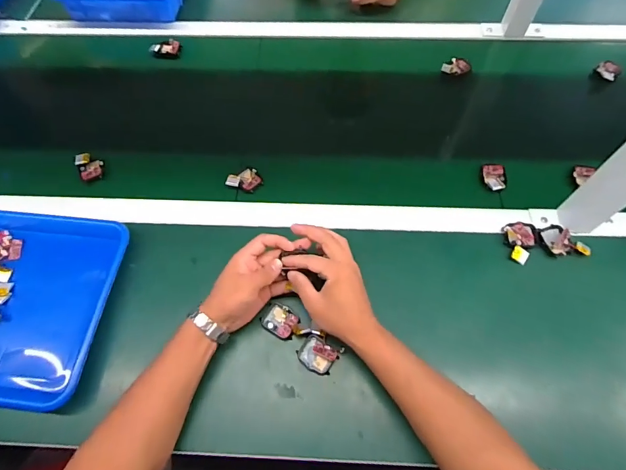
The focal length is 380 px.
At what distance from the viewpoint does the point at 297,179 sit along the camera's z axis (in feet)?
2.022

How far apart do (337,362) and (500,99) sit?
0.685 meters

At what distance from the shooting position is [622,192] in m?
0.465

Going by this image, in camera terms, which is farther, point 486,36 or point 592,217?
point 486,36

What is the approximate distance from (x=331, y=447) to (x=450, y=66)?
65.3 cm

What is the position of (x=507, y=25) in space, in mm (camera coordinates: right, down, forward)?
(370, -398, 732)

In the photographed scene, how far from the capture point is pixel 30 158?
83.3cm

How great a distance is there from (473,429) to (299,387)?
197mm

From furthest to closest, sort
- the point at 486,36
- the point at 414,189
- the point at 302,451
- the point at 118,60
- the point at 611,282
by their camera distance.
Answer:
the point at 118,60 → the point at 486,36 → the point at 414,189 → the point at 611,282 → the point at 302,451

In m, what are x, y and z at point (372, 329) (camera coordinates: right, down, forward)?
(0.066, 0.106, 0.430)

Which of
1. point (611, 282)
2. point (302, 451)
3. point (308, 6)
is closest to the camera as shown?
point (302, 451)

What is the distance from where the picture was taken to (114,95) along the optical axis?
1.234 metres

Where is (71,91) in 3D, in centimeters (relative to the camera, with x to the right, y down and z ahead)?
(-73.9, -43.8, 117.2)

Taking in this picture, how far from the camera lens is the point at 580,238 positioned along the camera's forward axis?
53.2 centimetres

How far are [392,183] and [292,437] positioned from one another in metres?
0.396

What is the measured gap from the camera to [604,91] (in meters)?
0.699

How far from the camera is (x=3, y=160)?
2.634ft

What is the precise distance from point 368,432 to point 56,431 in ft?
1.263

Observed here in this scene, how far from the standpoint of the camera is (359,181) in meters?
0.632

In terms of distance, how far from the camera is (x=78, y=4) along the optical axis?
2.474ft

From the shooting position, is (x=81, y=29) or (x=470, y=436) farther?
(x=81, y=29)

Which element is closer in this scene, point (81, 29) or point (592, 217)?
point (592, 217)

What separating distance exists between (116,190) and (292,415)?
581mm
